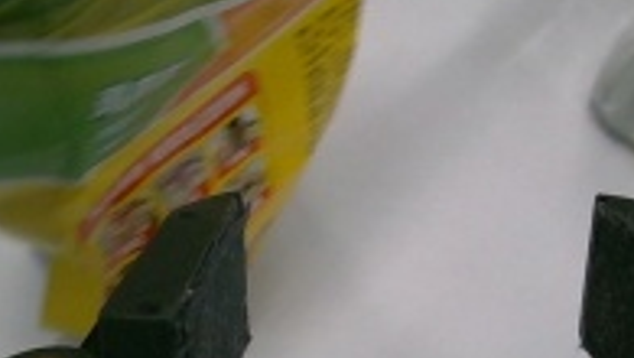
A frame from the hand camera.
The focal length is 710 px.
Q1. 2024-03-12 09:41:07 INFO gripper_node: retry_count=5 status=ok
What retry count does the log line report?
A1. 5 retries

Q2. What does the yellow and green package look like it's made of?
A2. It looks like thin, flexible printed plastic.

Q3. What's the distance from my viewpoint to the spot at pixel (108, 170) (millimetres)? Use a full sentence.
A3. The z-distance from the camera to the spot at pixel (108, 170) is 136 millimetres.

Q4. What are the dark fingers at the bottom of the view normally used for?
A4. Gripping and holding objects

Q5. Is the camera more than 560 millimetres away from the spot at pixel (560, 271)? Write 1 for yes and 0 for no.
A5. 0

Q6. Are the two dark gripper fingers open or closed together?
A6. They are open, with a wide gap between them.

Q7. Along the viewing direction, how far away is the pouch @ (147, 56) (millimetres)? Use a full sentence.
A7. In this image, the depth of the pouch @ (147, 56) is roughly 129 millimetres.

